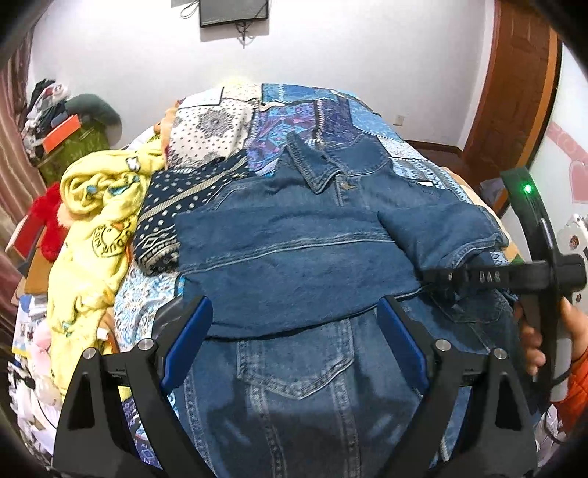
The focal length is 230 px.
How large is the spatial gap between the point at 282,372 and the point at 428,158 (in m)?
2.050

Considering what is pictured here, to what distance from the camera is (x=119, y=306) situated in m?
0.262

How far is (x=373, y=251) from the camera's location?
0.265m

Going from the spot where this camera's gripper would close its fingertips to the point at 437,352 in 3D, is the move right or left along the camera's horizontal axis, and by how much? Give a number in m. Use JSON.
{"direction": "right", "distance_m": 0.053}

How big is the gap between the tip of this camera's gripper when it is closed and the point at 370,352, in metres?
0.103

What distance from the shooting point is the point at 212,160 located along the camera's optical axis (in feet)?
1.625

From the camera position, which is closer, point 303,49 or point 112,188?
point 112,188

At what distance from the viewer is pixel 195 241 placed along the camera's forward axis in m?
0.293

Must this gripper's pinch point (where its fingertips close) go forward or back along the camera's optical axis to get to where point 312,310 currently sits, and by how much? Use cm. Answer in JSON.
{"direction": "forward", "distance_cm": 8.8}

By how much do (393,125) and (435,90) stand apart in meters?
0.534

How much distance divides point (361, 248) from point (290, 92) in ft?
2.067

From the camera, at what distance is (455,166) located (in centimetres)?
161.9

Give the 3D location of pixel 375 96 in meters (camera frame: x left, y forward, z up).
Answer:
(-0.599, 1.352, 1.042)

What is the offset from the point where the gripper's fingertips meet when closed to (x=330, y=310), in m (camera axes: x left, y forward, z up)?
(-0.037, 0.086, -0.038)

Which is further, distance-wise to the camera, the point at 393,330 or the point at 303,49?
the point at 303,49

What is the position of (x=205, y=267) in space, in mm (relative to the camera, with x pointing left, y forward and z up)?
(112, 268, -38)

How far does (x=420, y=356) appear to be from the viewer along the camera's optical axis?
0.065 meters

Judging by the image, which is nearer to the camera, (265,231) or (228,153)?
(265,231)

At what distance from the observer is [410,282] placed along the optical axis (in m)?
0.235

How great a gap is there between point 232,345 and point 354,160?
331mm

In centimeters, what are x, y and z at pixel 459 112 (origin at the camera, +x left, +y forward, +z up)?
(-157.8, 146.9, 119.0)

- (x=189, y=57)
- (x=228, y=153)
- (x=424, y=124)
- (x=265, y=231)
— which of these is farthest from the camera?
(x=424, y=124)

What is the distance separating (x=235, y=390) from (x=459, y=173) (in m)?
2.162

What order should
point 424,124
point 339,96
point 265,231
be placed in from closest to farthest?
1. point 265,231
2. point 339,96
3. point 424,124

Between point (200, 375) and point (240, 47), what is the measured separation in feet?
4.997

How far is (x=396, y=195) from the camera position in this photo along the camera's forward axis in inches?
13.48

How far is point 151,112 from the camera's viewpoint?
1.131 m
